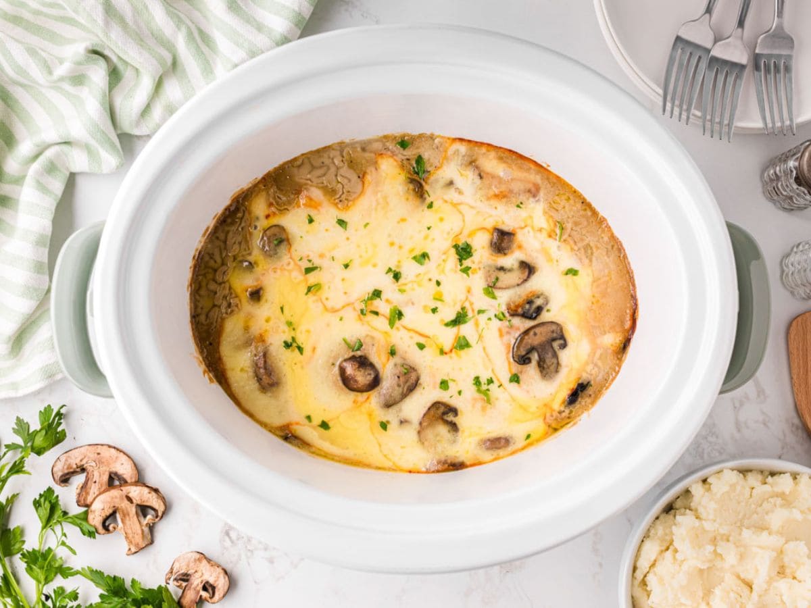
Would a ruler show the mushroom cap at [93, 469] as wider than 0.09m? no
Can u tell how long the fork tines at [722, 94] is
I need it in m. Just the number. 0.045
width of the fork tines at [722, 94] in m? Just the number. 0.020
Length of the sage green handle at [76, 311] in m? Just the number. 0.086
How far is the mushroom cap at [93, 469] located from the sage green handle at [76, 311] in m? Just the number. 0.131
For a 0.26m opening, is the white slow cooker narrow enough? no
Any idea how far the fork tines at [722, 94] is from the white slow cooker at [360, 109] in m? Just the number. 0.208
